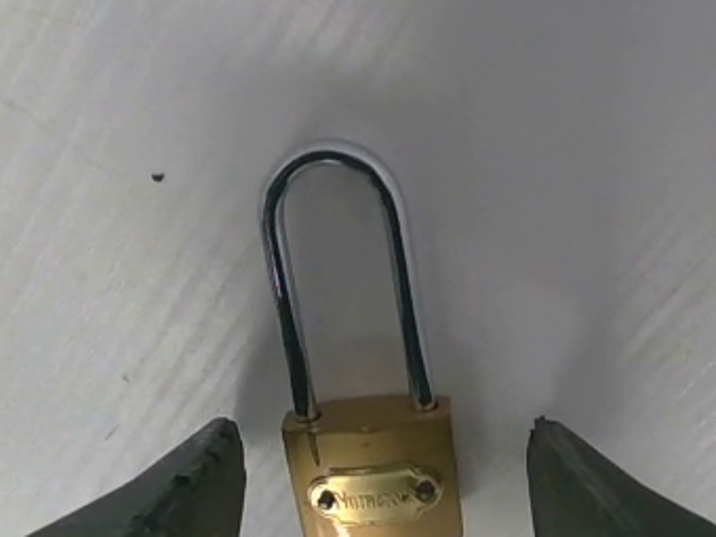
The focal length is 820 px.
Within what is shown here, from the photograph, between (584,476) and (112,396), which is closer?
(584,476)

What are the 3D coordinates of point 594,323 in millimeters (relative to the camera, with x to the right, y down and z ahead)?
(41, 10, 139)

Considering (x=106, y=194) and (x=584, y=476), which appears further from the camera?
(x=106, y=194)

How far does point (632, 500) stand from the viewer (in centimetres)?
9.8

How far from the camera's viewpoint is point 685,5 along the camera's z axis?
12.3cm

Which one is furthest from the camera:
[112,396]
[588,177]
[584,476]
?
[112,396]

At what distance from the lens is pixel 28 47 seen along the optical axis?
13.5 centimetres

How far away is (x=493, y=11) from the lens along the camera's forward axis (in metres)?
0.126

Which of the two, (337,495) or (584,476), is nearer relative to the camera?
(584,476)

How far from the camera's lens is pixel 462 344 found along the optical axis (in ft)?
0.469

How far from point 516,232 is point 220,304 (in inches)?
2.08

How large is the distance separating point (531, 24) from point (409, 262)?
0.042m

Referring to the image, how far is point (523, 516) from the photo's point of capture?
0.501 ft

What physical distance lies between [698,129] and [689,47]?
13mm

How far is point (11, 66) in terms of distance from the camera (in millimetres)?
137

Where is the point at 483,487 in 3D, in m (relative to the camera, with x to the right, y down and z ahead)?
(0.024, 0.041, 0.152)

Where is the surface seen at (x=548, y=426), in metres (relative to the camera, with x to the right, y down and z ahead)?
(0.032, 0.027, 0.135)

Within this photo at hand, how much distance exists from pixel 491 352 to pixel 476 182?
0.100 feet

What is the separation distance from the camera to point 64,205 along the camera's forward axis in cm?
14.3

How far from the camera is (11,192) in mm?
143

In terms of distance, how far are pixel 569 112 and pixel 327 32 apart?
0.040 meters

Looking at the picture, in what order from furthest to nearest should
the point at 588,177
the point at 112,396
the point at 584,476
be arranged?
the point at 112,396 → the point at 588,177 → the point at 584,476

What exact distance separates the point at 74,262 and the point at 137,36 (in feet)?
0.133
